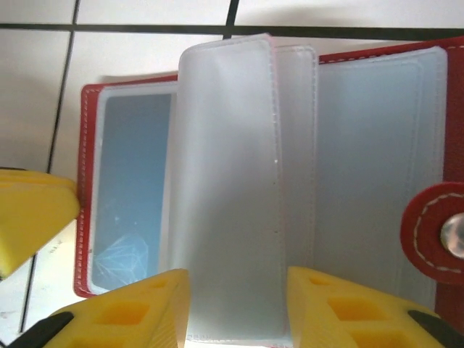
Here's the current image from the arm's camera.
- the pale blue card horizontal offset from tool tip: left by 44 mm
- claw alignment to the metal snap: right by 45 mm, then up by 35 mm
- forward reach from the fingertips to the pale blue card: 38 mm
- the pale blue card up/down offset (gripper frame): up by 10 mm
